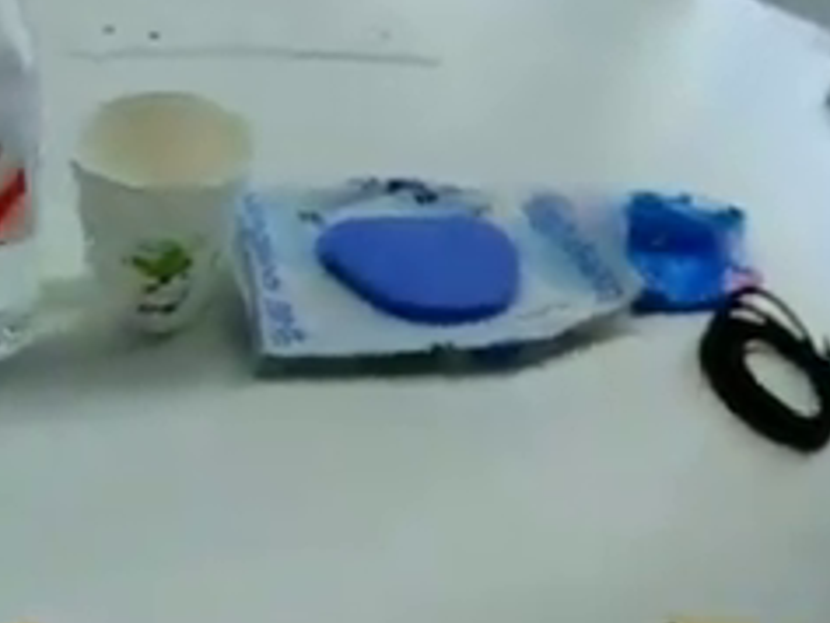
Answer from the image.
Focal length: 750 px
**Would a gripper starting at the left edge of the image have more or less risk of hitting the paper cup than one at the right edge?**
more

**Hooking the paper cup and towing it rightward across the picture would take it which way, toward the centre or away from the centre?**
toward the centre

